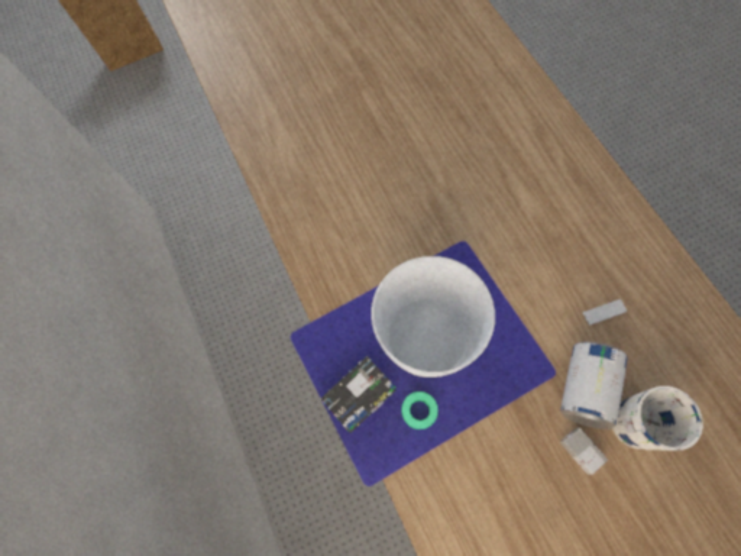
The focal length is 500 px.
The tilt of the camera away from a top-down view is 20°.
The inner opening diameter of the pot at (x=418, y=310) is 6.3 in.
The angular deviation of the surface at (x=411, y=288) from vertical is 9°.
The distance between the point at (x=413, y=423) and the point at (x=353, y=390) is 3.9 in.
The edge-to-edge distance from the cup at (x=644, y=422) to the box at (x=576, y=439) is 1.5 in.
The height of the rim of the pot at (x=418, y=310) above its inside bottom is 5.3 in.
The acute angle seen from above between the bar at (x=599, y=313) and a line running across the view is 19°.
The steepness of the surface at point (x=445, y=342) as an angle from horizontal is 0°.
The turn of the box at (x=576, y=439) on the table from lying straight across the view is 52°.
